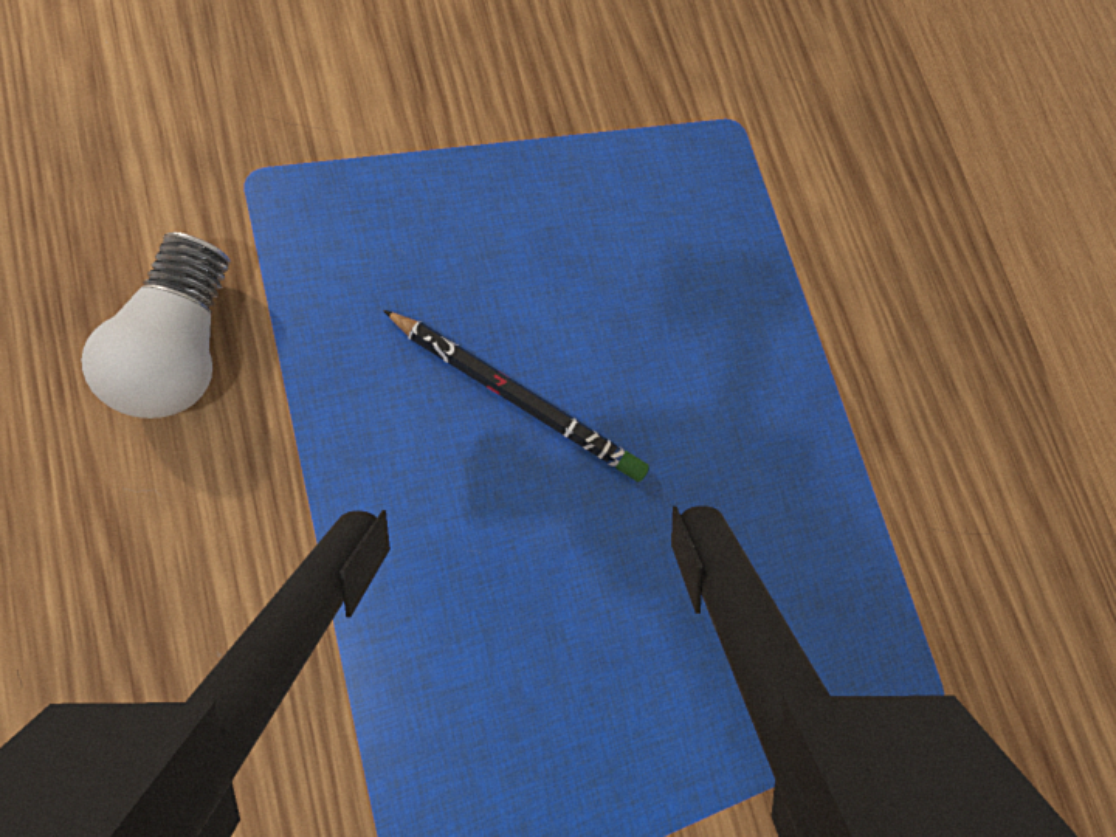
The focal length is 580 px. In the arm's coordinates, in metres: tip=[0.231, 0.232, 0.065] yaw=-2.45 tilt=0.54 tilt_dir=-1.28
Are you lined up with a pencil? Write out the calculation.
Pencil: at (521, 397)
Going straight down, the gripper lands at: (485, 535)
Error right in the picture ≈ 0.015 m
Error up in the picture ≈ 0.063 m
Picture right, in the arm's axes = (cos(yaw), sin(yaw)) = (cos(-2.45), sin(-2.45)) = (-0.770, -0.638)
Picture up, in the arm's axes = (-sin(yaw), cos(yaw)) = (0.638, -0.770)
Move = error right × picture right + error up × picture up = 0.015 × (-0.770, -0.638) + 0.063 × (0.638, -0.770) = (0.029, -0.058) m
New position = tip + move = (0.231, 0.232) + (0.029, -0.058) = (0.260, 0.174) m
Length of the move = √(0.029² + (-0.058)²) = 0.065 m
Lined up (within 0.02 m)? 0.065 ≥ 0.02, so no
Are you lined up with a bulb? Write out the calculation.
Bulb: at (160, 334)
Going straight down, the gripper lands at: (485, 535)
Error right in the picture ≈ -0.128 m
Error up in the picture ≈ 0.075 m
Picture right, in the arm's axes = (cos(yaw), sin(yaw)) = (cos(-2.45), sin(-2.45)) = (-0.770, -0.638)
Picture up, in the arm's axes = (-sin(yaw), cos(yaw)) = (0.638, -0.770)
Move = error right × picture right + error up × picture up = -0.128 × (-0.770, -0.638) + 0.075 × (0.638, -0.770) = (0.146, 0.024) m
New position = tip + move = (0.231, 0.232) + (0.146, 0.024) = (0.377, 0.256) m
Length of the move = √(0.146² + 0.024²) = 0.148 m
Lined up (within 0.02 m)? 0.148 ≥ 0.02, so no
